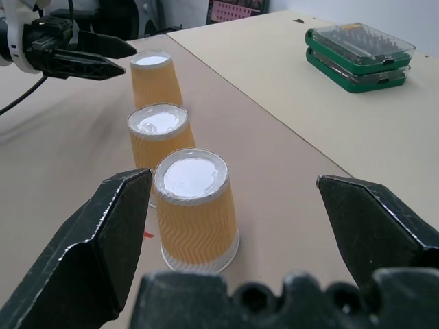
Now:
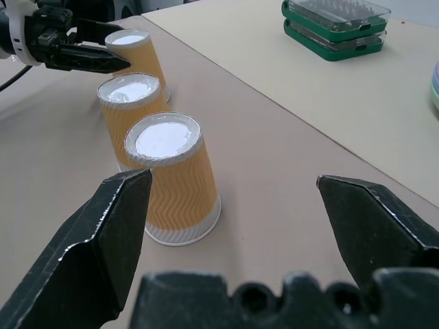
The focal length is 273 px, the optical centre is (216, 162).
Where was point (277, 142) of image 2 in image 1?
[297, 175]
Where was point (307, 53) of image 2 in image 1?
[329, 83]
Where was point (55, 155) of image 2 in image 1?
[80, 173]
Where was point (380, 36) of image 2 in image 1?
[403, 71]
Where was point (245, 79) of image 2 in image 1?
[267, 106]
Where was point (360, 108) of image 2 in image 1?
[381, 145]
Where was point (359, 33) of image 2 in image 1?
[382, 67]
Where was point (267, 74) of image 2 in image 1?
[289, 103]
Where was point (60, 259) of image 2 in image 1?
on the gripper
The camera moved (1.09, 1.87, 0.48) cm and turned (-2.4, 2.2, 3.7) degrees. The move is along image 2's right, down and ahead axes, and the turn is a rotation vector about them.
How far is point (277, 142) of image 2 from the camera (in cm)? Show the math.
Match in image 1: (297, 175)
Lens distortion: small
Without the rotation = (297, 175) rotated by (2.4, -2.2, -3.7) degrees = (286, 159)
Parallax in y = 159 − 142 = 17 px
Pixels from centre = 159 − 162 = -3 px
Depth = (focal length × move down − pixels from centre × move ahead) ÷ parallax = (273 × 1.87 − (-3) × 0.48) ÷ 17 = (510.51 − (-1.44)) ÷ 17 = 511.95 ÷ 17 = 30.1 cm
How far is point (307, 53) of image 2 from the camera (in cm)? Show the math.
Match in image 1: (329, 83)
Lens distortion: small
Without the rotation = (329, 83) rotated by (2.4, -2.2, -3.7) degrees = (313, 65)
Parallax in y = 65 − 53 = 12 px
Pixels from centre = 65 − 162 = -97 px
Depth = (focal length × move down − pixels from centre × move ahead) ÷ parallax = (273 × 1.87 − (-97) × 0.48) ÷ 12 = (510.51 − (-46.56)) ÷ 12 = 557.07 ÷ 12 = 46.4 cm
